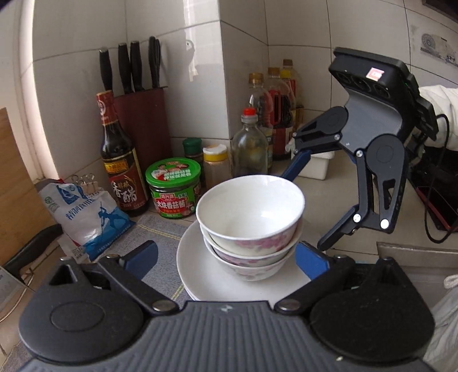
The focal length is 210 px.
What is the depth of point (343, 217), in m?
0.165
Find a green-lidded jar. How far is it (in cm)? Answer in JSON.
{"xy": [173, 188], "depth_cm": 34.8}
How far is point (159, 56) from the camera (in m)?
0.376
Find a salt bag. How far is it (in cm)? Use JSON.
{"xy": [85, 217], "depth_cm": 29.7}
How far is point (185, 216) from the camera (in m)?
0.380
